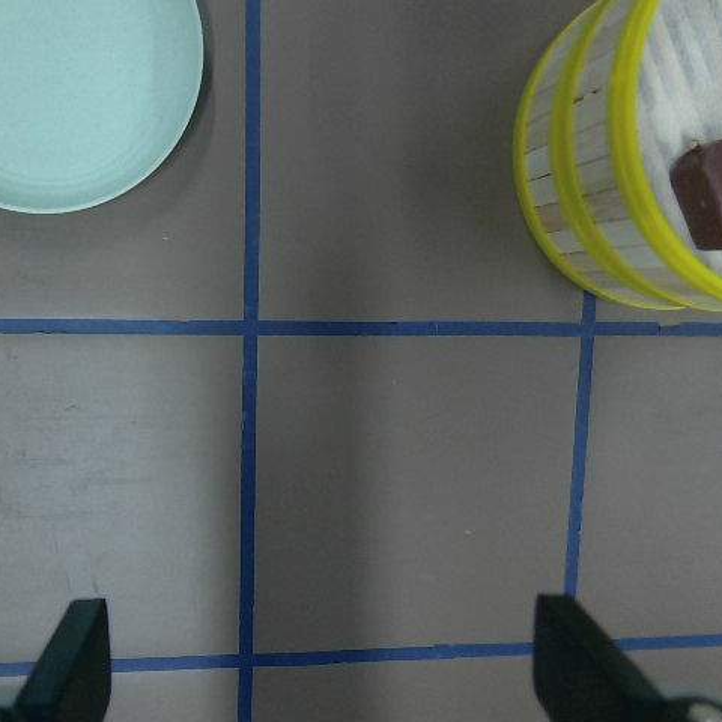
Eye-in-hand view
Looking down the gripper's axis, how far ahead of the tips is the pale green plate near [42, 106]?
approx. 30.5 cm

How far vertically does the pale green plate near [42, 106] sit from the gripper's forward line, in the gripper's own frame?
up: 19.1 cm

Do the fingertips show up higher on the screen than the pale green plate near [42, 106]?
no

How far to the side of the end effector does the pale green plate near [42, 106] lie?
left: 15.3 cm

